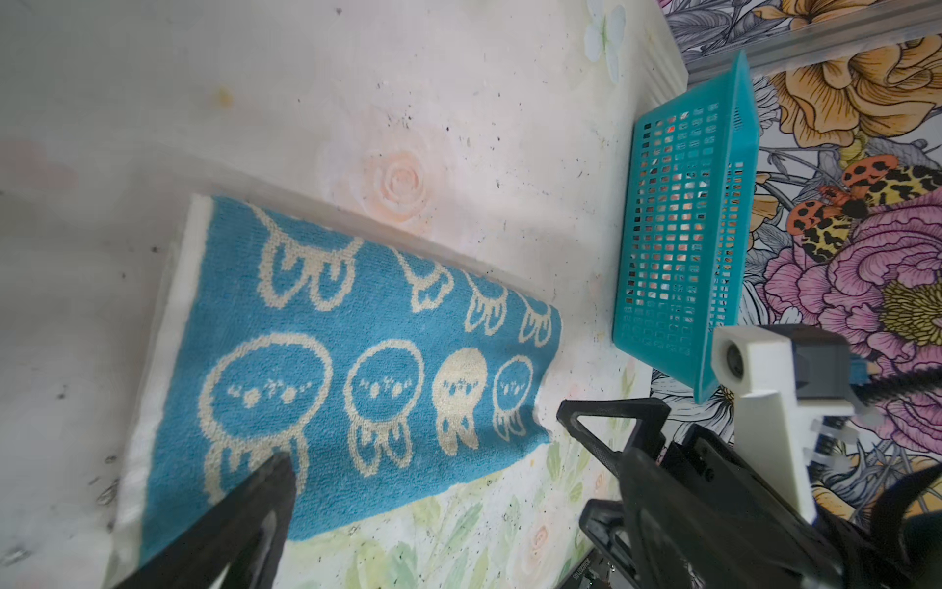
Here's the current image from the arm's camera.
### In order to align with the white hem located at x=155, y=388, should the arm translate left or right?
To center on the white hem located at x=155, y=388, the arm must translate left.

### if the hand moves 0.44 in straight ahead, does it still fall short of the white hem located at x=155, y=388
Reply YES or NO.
YES.

